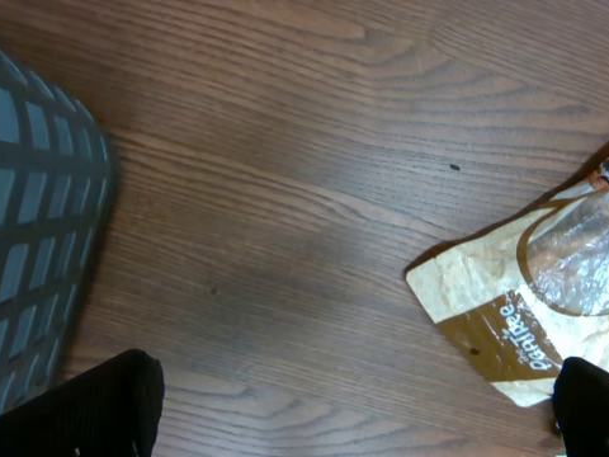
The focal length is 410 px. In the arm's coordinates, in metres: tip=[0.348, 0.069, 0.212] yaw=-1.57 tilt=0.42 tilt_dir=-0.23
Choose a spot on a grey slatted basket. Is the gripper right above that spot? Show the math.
Grey slatted basket: at (31, 158)
Where the gripper would land: (325, 258)
Error right in the picture: about -0.133 m
Error up in the picture: about 0.059 m
Picture right, in the arm's axes = (cos(yaw), sin(yaw)) = (cos(-1.57), sin(-1.57)) = (0.001, -1.000)
Picture up, in the arm's axes = (-sin(yaw), cos(yaw)) = (1.000, 0.001)
Move = error right * picture right + error up * picture up = -0.133 * (0.001, -1.000) + 0.059 * (1.000, 0.001) = (0.059, 0.133) m
Target = tip + move = (0.348, 0.069) + (0.059, 0.133) = (0.407, 0.202) m
Length of the move = sqrt(0.059^2 + 0.133^2) = 0.145 m
Lined up (within 0.02 m)? 0.145 >= 0.02, so no
